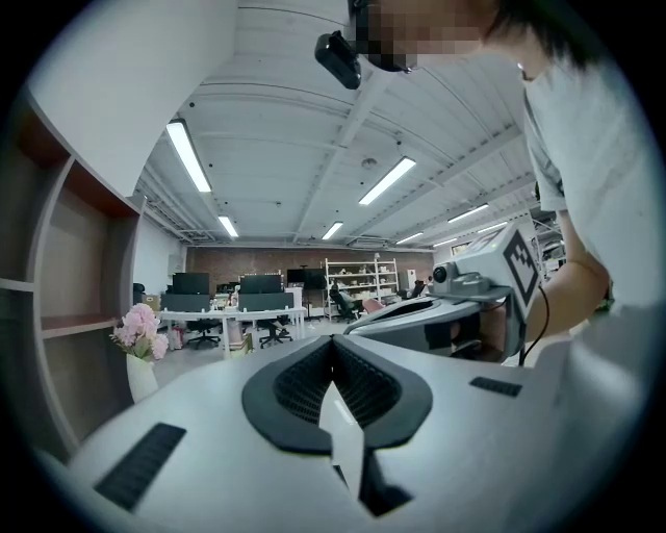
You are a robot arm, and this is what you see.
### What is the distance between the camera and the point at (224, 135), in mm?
About 1347 millimeters.

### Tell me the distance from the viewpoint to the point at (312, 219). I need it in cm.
404.3 centimeters from the camera.

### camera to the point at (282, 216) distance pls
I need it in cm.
369.7 centimeters, roughly.

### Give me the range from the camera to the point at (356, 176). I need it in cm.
It's roughly 252.8 centimeters from the lens.

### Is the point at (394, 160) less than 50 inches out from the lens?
no

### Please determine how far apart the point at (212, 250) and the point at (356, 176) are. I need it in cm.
I'd say 458.5 centimeters.

